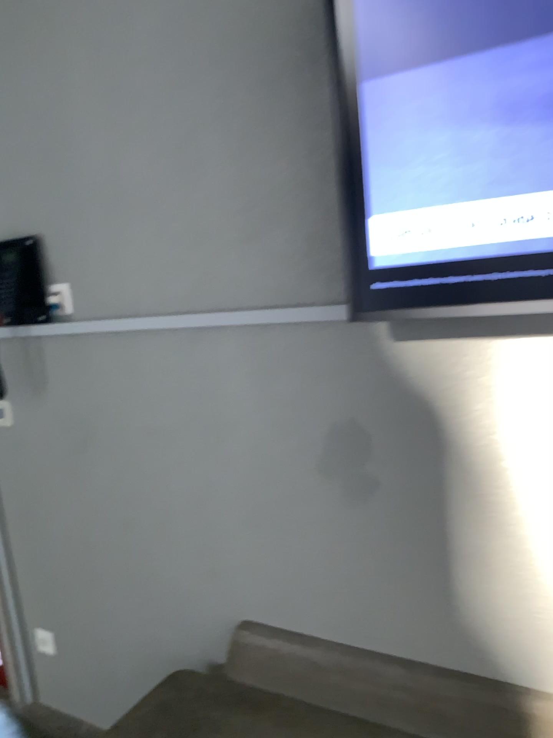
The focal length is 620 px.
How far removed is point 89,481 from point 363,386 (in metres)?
0.97

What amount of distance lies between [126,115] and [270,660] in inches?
55.7

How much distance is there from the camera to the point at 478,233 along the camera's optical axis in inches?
42.6

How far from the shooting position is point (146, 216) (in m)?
1.57

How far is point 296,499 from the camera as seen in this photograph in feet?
4.91

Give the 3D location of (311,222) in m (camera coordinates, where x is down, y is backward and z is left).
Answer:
(-0.31, -1.34, -0.07)

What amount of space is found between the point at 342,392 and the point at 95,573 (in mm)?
1091

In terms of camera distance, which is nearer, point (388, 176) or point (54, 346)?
point (388, 176)

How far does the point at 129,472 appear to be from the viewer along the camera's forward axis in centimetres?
178

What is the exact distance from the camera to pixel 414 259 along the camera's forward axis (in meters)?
1.16

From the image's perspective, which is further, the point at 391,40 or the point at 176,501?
the point at 176,501

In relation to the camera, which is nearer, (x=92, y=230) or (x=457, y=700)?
(x=457, y=700)

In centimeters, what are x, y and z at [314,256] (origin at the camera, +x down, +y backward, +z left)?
(-24, -135, -8)

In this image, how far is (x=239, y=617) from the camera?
1672 millimetres

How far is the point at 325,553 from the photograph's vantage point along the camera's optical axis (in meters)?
1.49

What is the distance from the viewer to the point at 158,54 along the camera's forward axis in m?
1.46

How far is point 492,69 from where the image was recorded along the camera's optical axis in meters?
1.03

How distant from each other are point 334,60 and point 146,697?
1.61 m

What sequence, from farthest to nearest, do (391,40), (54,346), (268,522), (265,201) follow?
(54,346)
(268,522)
(265,201)
(391,40)

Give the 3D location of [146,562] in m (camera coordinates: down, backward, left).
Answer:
(0.57, -1.82, 0.38)

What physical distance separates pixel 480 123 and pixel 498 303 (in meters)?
0.30

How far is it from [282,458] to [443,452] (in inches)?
15.6

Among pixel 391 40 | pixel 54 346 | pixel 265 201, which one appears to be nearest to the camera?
pixel 391 40
